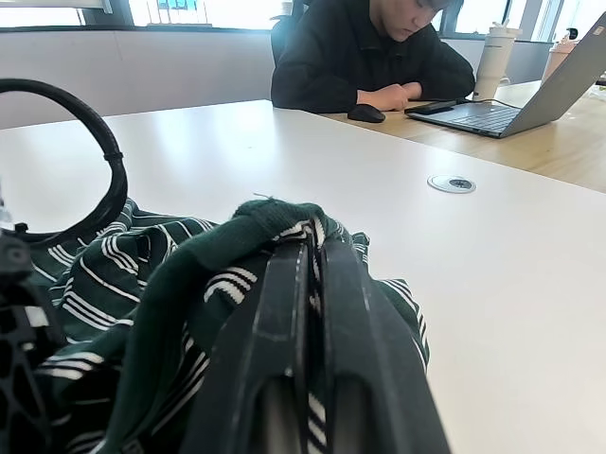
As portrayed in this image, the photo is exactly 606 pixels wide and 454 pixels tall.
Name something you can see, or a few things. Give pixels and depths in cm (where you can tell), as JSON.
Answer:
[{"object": "silver laptop", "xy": [562, 87]}, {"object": "wooden desk", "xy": [559, 152], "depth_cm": 48.9}]

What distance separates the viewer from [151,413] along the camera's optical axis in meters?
0.10

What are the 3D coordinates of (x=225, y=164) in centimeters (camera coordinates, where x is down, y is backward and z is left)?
(-11.9, -45.3, 12.7)

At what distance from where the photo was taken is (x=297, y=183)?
0.39m

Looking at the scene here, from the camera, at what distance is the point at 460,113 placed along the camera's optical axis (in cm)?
74.6

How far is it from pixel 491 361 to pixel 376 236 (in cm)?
13.8

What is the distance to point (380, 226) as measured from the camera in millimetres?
292

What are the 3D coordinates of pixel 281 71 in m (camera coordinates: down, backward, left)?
(-0.459, -0.787, 0.069)

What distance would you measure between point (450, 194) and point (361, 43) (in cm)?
65.7

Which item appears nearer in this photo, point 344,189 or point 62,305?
point 62,305

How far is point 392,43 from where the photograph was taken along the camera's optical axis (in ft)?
2.68

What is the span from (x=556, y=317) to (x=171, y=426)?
0.776 feet

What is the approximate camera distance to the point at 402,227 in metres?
0.29

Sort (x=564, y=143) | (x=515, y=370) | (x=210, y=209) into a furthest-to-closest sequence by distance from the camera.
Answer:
(x=564, y=143)
(x=210, y=209)
(x=515, y=370)

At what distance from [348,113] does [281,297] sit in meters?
0.78

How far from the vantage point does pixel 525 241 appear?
266 mm

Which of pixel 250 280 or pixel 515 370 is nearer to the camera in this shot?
pixel 250 280

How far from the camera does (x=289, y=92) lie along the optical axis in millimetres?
789
